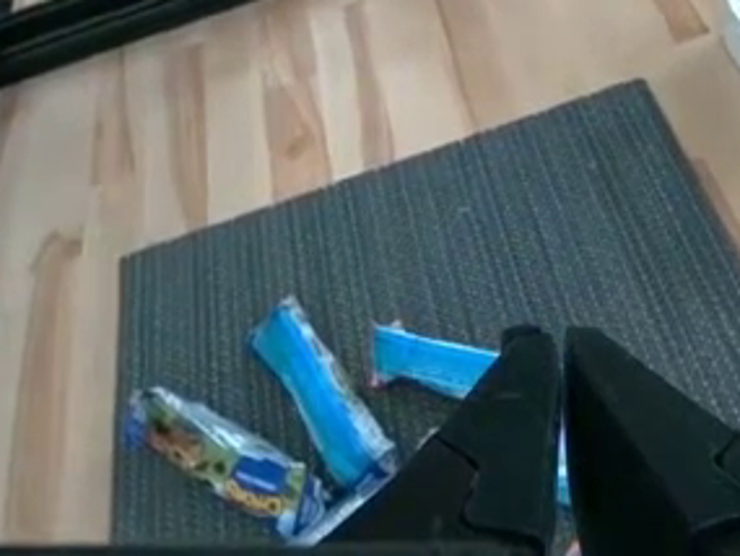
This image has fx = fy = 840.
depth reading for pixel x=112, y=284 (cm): 57
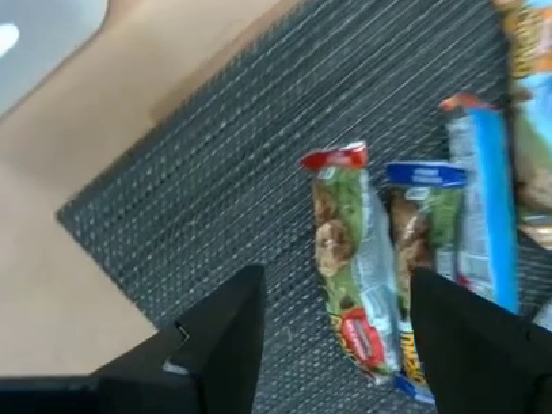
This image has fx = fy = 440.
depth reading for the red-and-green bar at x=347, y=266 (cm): 22
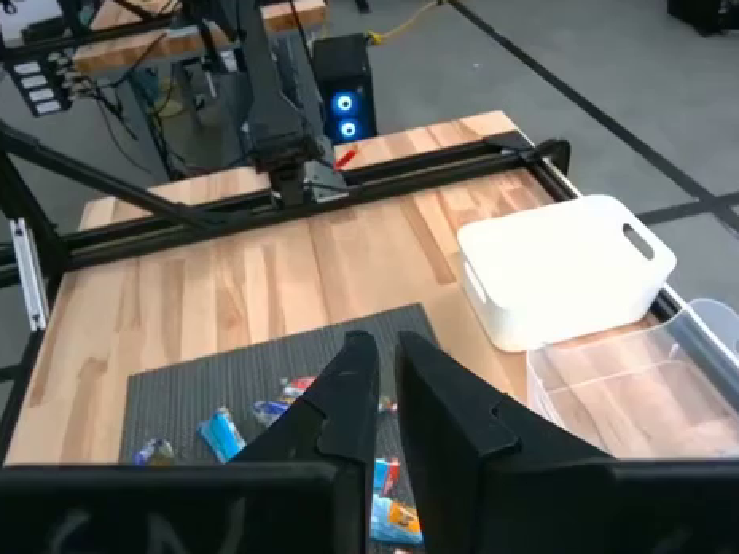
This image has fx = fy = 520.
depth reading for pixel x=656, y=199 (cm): 206
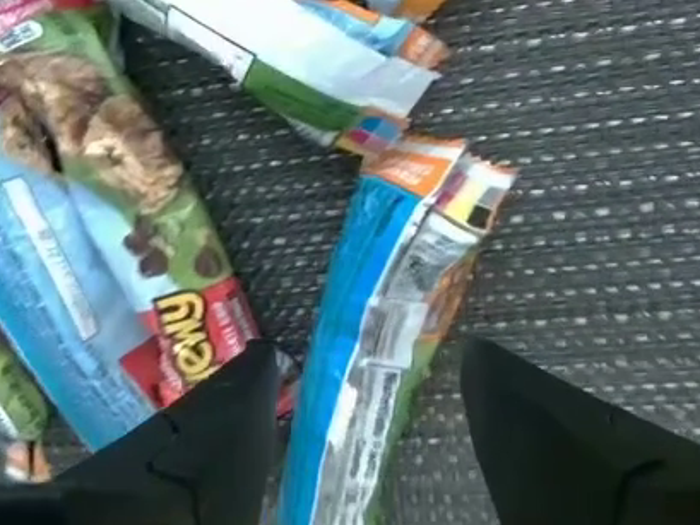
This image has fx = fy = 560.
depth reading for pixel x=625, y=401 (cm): 15
